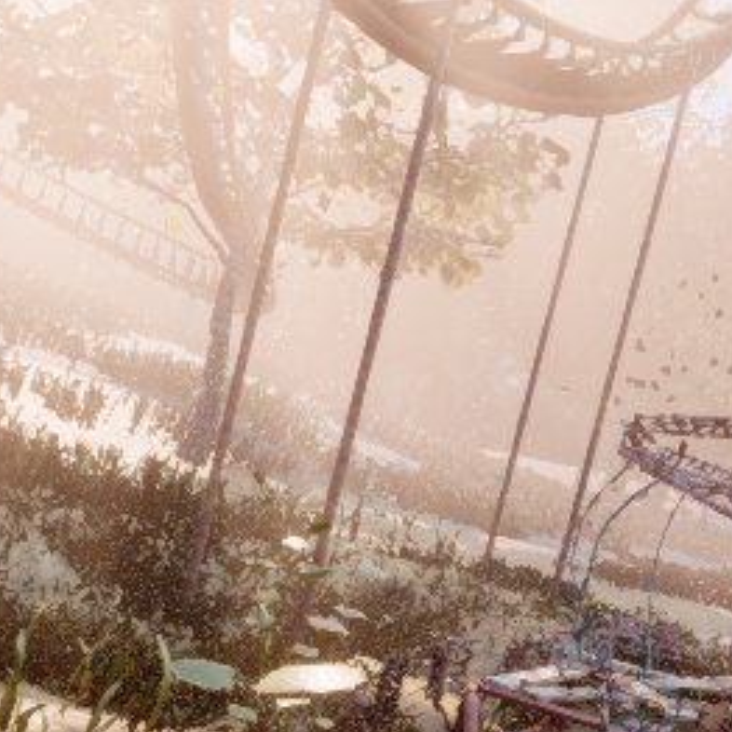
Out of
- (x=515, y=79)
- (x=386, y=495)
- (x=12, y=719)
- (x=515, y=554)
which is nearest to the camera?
(x=12, y=719)

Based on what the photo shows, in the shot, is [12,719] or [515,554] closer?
[12,719]

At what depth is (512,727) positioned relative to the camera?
11517mm

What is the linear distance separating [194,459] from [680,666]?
1592cm

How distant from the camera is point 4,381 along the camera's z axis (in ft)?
91.6

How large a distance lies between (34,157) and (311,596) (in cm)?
1806

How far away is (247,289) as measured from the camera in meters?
37.0

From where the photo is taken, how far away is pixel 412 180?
509 inches

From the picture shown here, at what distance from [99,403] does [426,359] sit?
4619 cm

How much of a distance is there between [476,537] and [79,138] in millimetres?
16758

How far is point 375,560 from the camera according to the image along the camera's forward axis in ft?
62.0

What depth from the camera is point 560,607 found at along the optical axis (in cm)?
1736

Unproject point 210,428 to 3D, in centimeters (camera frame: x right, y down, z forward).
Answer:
(-436, 209, 2733)

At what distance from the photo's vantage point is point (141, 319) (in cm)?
5736

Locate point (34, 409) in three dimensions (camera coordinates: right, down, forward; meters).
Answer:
(-8.75, 1.48, 26.05)

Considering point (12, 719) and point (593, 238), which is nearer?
point (12, 719)

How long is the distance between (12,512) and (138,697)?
4.88 meters

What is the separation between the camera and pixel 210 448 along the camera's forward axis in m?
27.5

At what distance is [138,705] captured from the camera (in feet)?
29.4

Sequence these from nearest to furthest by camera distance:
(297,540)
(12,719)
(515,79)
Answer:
(297,540) < (12,719) < (515,79)

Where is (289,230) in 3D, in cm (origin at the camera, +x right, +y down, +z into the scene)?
(-228, -417, 3194)

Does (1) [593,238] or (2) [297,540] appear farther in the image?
(1) [593,238]

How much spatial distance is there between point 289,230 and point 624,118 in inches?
1875
